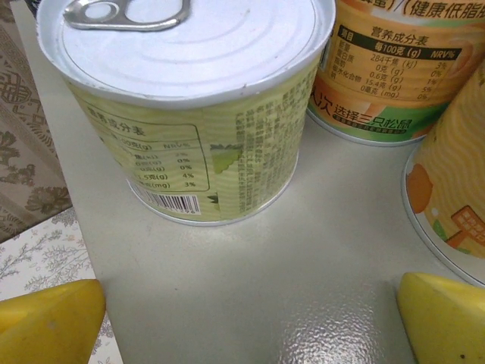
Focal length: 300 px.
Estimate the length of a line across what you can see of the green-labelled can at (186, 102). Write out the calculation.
Real span ≈ 6.4 cm
Edges: (186, 20), (186, 221)
Span in the image = 221 - 20 = 201 px
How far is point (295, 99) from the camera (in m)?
0.073
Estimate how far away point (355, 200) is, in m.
0.113
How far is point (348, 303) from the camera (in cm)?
9.4
